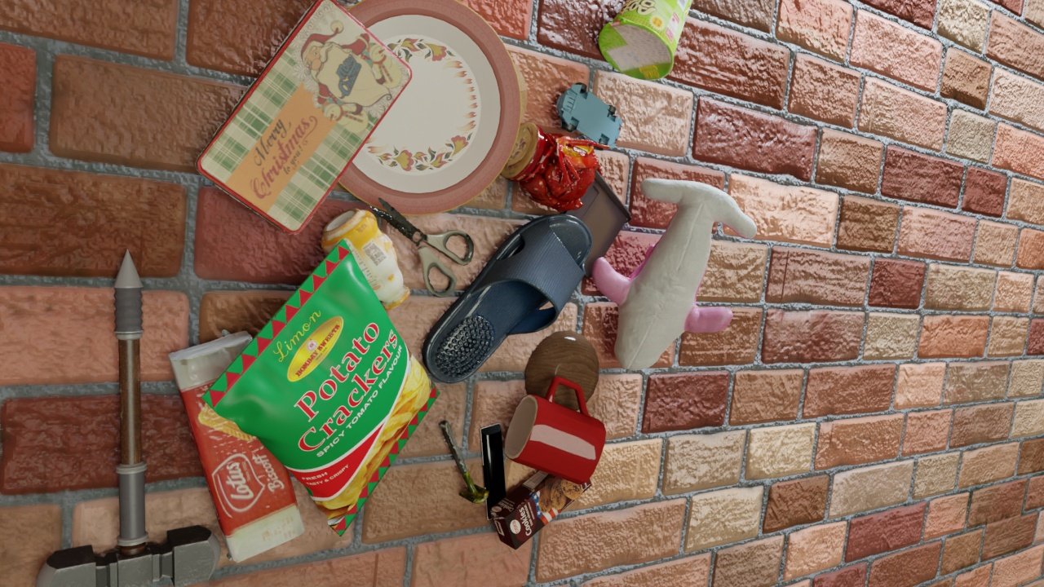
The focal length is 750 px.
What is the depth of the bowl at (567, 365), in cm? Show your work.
Opposite edges: (571, 331), (571, 409)
True size ≈ 10.2 cm
Size in the image = 409 - 331 = 78 px
Depth = focal length * true size / size in the image = 750 * 10.2 / 78 = 98.1 cm
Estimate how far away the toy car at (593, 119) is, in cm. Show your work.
Opposite edges: (557, 100), (620, 130)
True size ≈ 8.7 cm
Size in the image = sqrt((620 - 557)^2 + (130 - 100)^2) = 70 px
Depth = focal length * true size / size in the image = 750 * 8.7 / 70 = 93.2 cm
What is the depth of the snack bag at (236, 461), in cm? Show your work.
Opposite edges: (208, 342), (271, 549)
True size ≈ 21.3 cm
Size in the image = sqrt((271 - 208)^2 + (549 - 342)^2) = 216 px
Depth = focal length * true size / size in the image = 750 * 21.3 / 216 = 74.0 cm
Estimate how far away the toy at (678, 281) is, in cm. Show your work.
Opposite edges: (645, 178), (645, 368)
True size ≈ 24.9 cm
Size in the image = 368 - 178 = 190 px
Depth = focal length * true size / size in the image = 750 * 24.9 / 190 = 98.3 cm
